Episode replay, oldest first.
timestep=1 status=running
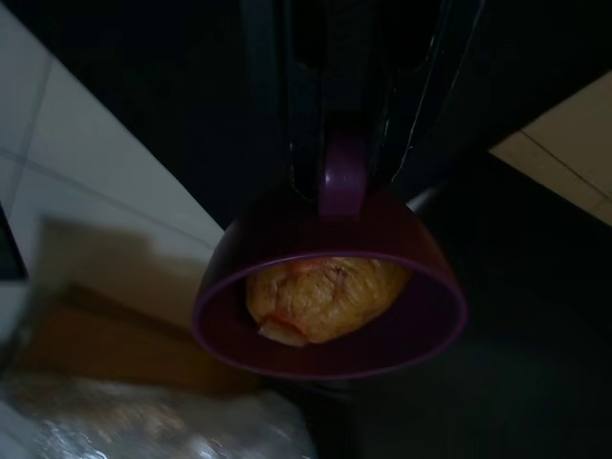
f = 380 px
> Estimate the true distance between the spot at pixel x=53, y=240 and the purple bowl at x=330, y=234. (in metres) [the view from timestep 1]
approximately 0.97 m
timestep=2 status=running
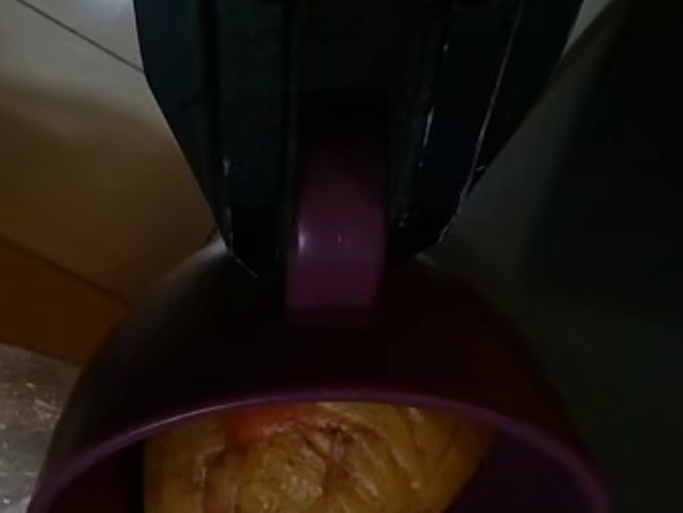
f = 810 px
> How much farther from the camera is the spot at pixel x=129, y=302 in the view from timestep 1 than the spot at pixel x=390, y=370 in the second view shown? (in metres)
0.85 m
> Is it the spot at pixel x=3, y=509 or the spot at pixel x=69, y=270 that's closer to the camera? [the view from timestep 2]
the spot at pixel x=3, y=509
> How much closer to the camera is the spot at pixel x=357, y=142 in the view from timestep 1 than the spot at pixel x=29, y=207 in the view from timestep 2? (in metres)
0.81 m
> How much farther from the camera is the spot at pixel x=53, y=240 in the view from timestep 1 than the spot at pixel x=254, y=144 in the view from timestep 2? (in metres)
0.79 m
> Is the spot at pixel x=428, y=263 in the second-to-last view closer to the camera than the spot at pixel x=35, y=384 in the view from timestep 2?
yes
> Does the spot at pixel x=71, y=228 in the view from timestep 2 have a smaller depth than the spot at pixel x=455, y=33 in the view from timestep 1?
no
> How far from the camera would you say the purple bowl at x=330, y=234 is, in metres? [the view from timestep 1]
approximately 0.10 m
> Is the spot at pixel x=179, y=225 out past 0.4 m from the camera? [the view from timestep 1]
yes
